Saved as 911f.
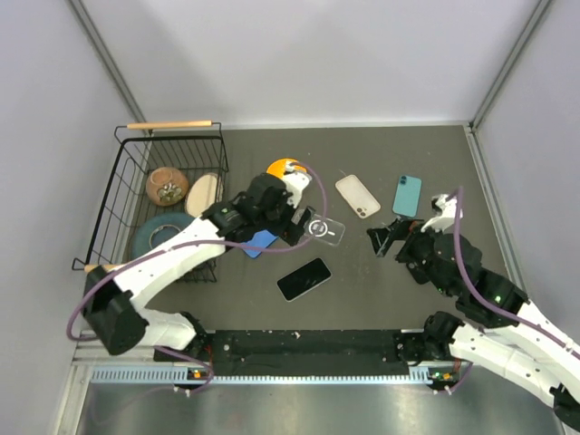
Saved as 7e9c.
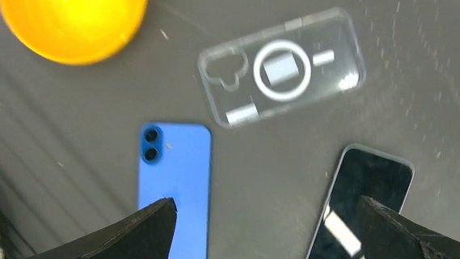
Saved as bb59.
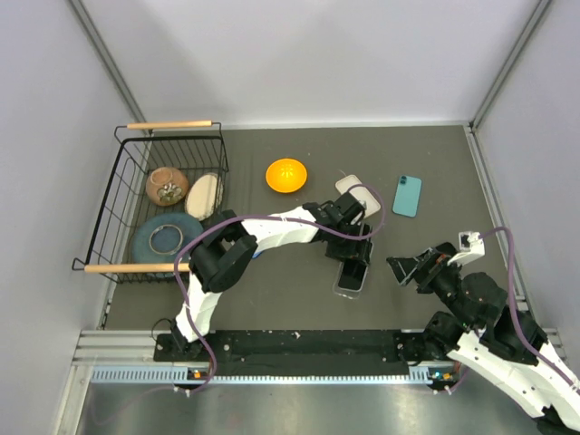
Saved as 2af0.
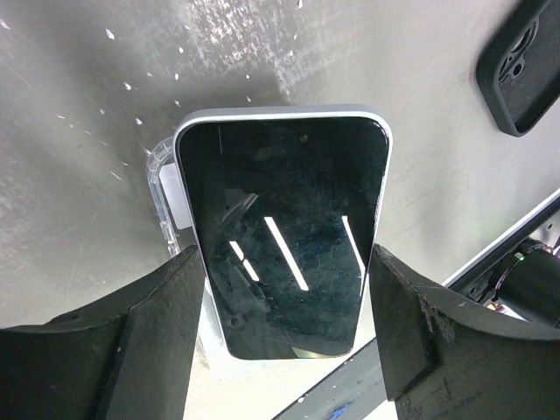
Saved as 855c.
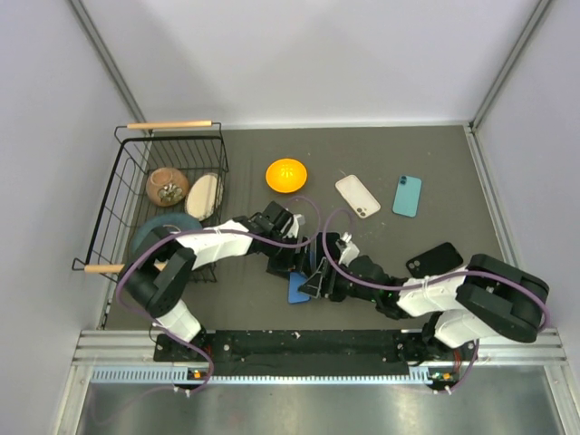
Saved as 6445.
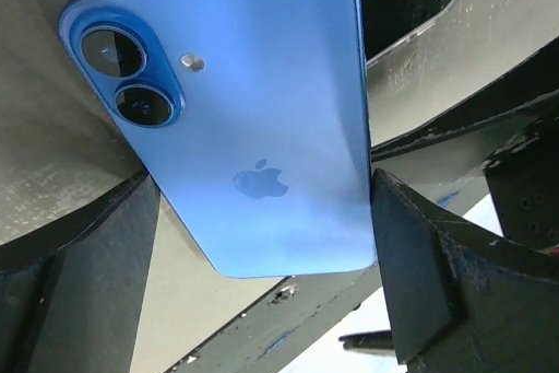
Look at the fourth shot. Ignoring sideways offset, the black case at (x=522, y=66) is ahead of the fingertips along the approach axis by 11 centimetres.
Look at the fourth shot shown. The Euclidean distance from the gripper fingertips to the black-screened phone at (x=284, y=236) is 2 centimetres.
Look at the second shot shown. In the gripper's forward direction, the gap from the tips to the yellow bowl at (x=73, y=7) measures 22 centimetres.
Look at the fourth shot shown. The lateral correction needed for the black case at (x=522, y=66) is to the right.
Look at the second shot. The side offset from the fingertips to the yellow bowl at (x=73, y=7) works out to 18 centimetres to the left.
